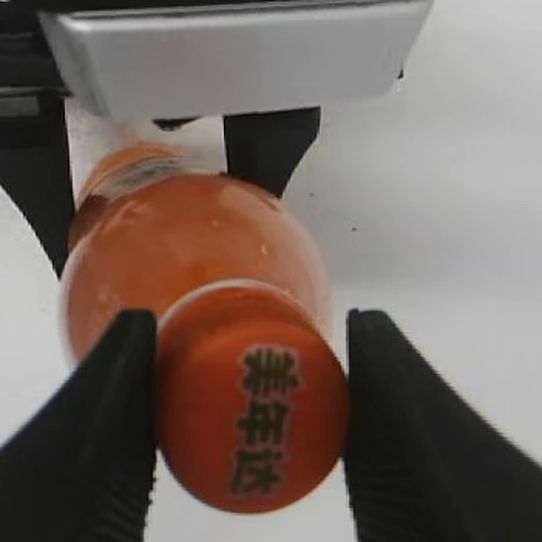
Tell me how far the end effector's fingertips are from the orange cap at (255, 416). Reply in plain English.
1.8 centimeters from the fingertips.
